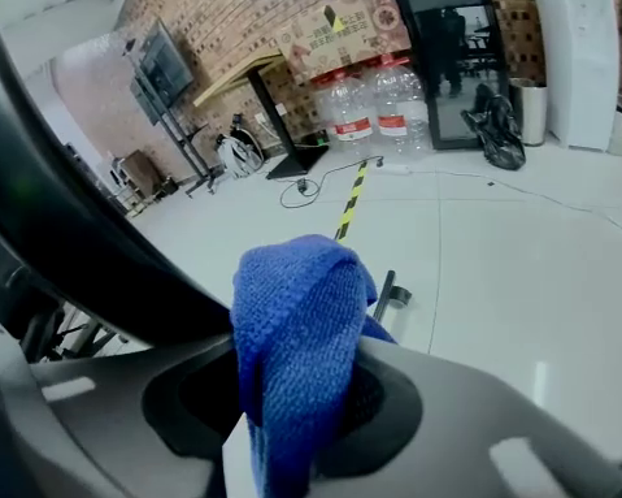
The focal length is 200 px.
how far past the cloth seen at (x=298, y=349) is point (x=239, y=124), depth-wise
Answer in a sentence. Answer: The offset in depth of point (x=239, y=124) relative to the cloth seen at (x=298, y=349) is 148.6 centimeters.
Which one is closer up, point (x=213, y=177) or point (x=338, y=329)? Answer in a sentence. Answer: Of point (x=213, y=177) and point (x=338, y=329), the camera is closer to point (x=338, y=329).
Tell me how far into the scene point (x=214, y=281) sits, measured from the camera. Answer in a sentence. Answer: Point (x=214, y=281) has a depth from the camera of 85.2 centimeters.
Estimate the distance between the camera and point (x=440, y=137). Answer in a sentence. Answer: The range from the camera to point (x=440, y=137) is 78.8 centimeters.
